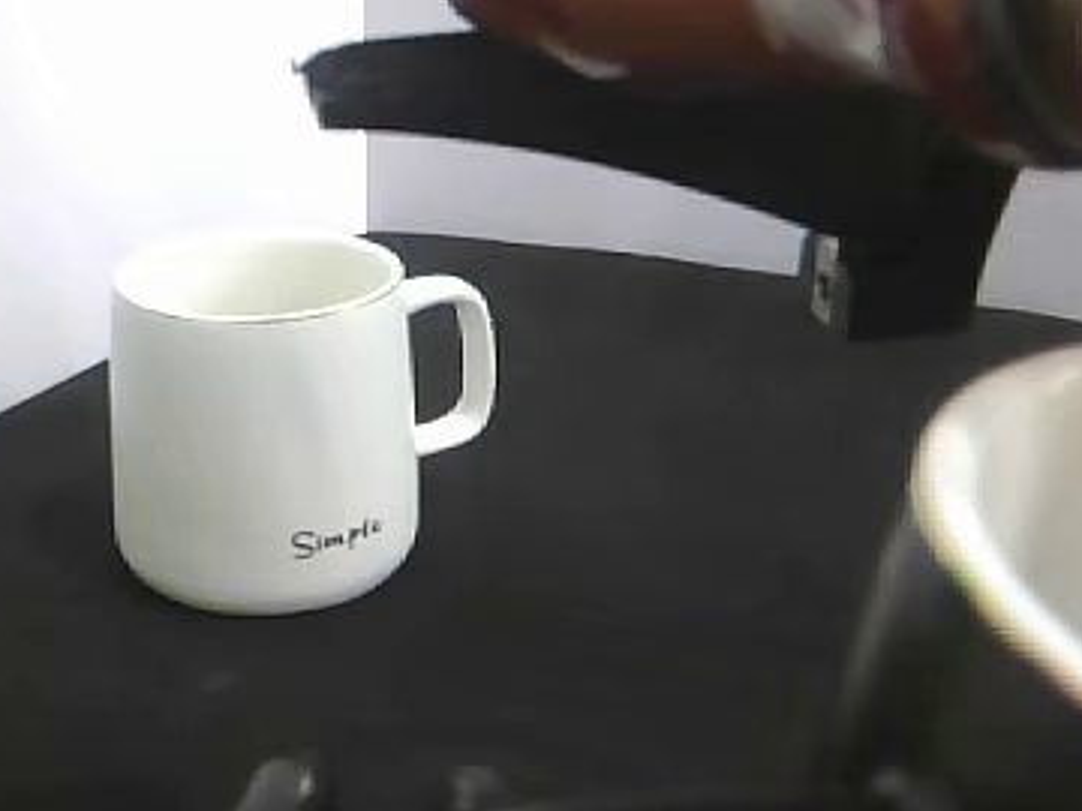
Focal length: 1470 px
From the image, the width of the white mug seen at column 268, row 416 is estimated at twelve centimetres.
From where the picture was taken, the white mug seen at column 268, row 416 is about thirty-eight centimetres away.
